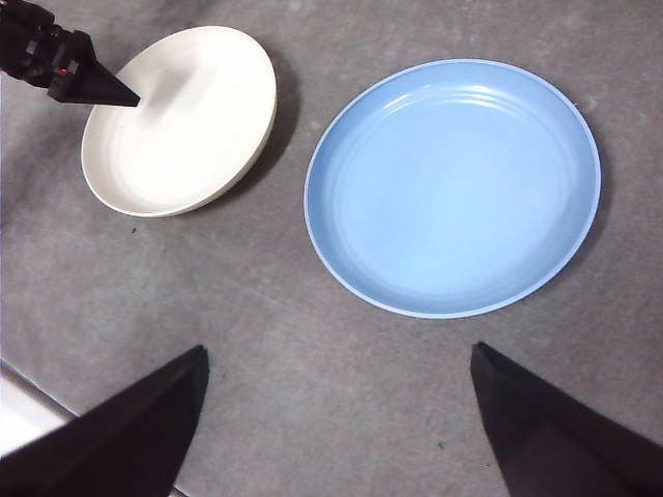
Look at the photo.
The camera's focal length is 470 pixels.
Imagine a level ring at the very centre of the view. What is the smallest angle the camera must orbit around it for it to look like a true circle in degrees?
28

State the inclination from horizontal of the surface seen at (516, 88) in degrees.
44

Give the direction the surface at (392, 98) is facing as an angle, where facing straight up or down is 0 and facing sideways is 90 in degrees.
42

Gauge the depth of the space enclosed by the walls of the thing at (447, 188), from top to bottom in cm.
2.1

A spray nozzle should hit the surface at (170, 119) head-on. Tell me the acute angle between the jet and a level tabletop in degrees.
87

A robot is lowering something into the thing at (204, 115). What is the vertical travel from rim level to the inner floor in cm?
2.3

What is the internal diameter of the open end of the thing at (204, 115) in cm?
18.6

